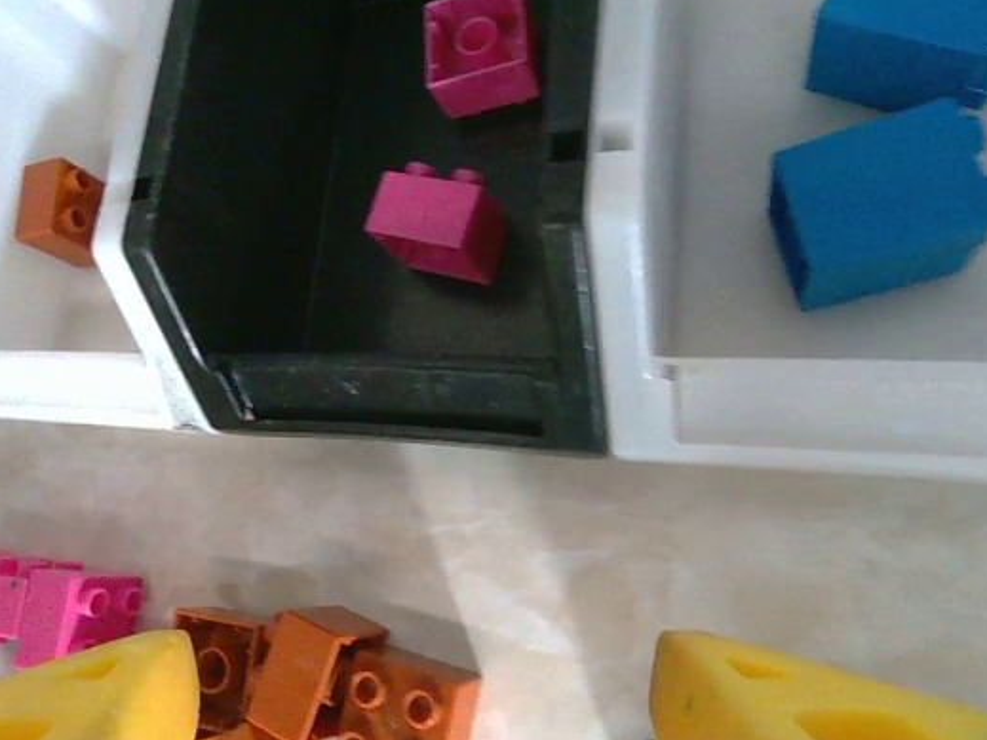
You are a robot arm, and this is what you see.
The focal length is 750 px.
Moving straight at a fixed speed, which of the blue lego located at (887, 202) or the orange-brown brick located at (59, 202) would take the camera more seconds to touch?
the orange-brown brick
Is nudging the orange-brown brick located at (59, 202) to the left in the camera frame the way to close the gap between it and the gripper?
no
By the rule that equal-sized things look smaller with distance, which of two equal-sized objects at these positions would seem largest, the orange-brown brick located at (59, 202) or the blue lego located at (887, 202)?
the blue lego
If the arm slides the blue lego located at (887, 202) to the right in the image, does that move it toward or away from the pink brick located at (482, 65)?
away from
To crop the pink brick located at (482, 65) out of this picture while leaving the blue lego located at (887, 202) in, which edge, right or left, should the crop come from?
left
If the gripper's shell got scuffed by the orange-brown brick located at (59, 202), which side, left or right in the camera's view, would the scuff least likely be on?
right
